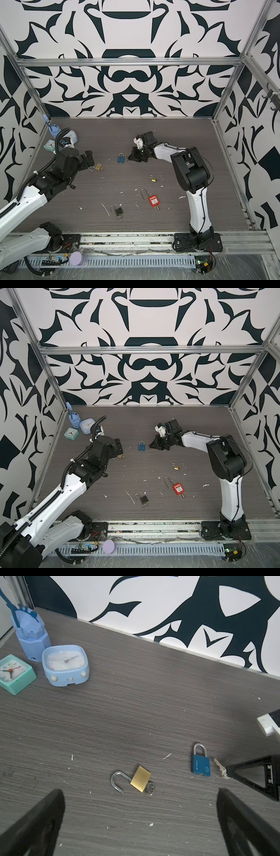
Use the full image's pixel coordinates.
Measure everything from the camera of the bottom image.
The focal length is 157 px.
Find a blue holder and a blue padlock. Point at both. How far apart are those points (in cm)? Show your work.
Blue holder: pixel (30, 631), depth ≈ 31.7 cm
Blue padlock: pixel (200, 763), depth ≈ 32.2 cm
Offset across the image ≈ 42.8 cm
Depth offset = 32.2 - 31.7 = 0.5 cm
Straight-line distance = √(offset across the image² + depth offset²) = √(42.8² + 0.5²) = 42.8 cm
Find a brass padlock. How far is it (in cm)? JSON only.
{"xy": [140, 778], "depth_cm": 28.8}
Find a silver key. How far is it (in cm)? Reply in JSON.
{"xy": [221, 767], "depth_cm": 33.9}
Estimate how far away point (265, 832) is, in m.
0.062
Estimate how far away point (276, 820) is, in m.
0.311
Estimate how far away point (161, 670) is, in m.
0.451
